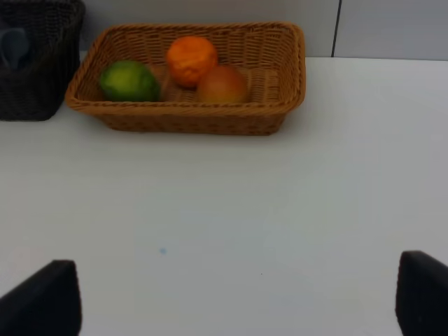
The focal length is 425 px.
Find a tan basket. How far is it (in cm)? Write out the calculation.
Location: (196, 126)
Edges: (73, 78), (305, 78)
Span in the image = 305 − 73 = 232 px
True span ≈ 30.1 cm
Distance = focal length × true span ÷ span in the image = 425 × 30.1 ÷ 232 = 55.1 cm
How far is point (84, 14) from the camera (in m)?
0.63
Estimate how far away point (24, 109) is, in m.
0.58
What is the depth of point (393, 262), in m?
0.43
